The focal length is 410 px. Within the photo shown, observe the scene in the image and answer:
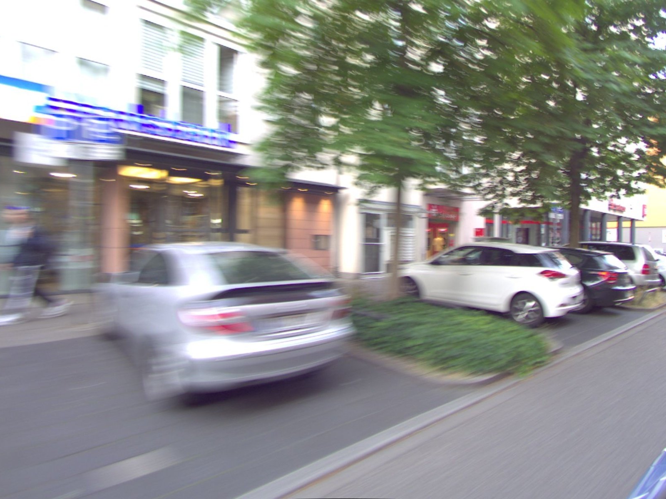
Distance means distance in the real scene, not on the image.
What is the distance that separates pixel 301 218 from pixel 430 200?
714 centimetres

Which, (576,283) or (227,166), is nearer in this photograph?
(576,283)

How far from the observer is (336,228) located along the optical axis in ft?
47.4

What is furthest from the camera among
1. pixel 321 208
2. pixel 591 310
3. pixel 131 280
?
pixel 321 208

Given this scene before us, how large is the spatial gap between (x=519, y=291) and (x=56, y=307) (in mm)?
8250

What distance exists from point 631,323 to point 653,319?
1.11 meters

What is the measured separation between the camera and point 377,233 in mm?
16831

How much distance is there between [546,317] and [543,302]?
260 millimetres

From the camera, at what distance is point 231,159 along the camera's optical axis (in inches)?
466

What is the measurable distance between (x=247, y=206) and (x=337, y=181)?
3.45m

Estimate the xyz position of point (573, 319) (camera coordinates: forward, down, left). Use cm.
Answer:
(812, 135, -481)

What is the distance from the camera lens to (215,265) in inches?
149

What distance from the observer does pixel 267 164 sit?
634cm

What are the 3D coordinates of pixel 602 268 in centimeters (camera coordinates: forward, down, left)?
(880, 38, -585)

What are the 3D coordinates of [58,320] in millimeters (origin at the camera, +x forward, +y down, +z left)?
(6658, 1080, 4327)

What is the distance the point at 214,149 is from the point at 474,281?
666 centimetres

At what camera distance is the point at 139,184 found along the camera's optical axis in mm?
12847

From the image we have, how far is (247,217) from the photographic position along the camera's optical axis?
12562 millimetres

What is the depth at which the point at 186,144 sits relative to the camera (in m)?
9.65

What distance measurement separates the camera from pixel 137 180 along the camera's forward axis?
38.6 feet

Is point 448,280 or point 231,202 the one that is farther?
point 231,202

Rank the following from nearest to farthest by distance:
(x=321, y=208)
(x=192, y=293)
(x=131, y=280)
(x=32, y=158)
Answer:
(x=192, y=293) < (x=131, y=280) < (x=32, y=158) < (x=321, y=208)

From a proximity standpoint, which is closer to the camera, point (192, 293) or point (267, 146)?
point (192, 293)
